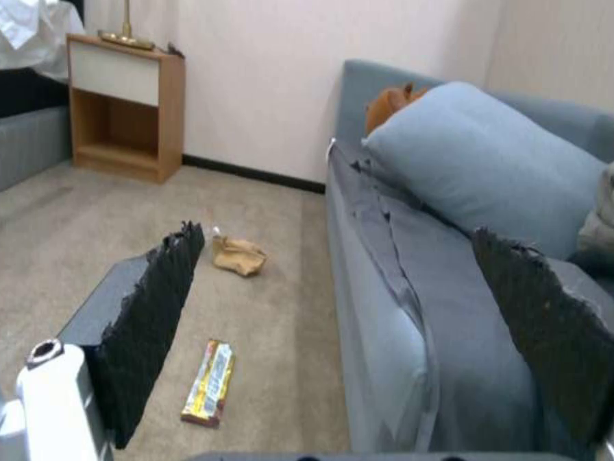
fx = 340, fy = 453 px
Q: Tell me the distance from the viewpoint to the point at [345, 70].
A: The point at [345, 70] sits about 1.675 metres away.
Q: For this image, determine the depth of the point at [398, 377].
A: Somewhere near 0.454 metres.
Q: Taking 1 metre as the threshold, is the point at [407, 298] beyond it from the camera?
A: No
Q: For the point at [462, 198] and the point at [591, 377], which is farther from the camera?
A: The point at [462, 198], it's more distant.
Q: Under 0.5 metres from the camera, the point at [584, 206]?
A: No
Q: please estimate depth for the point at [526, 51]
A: Depth: 1.477 metres.
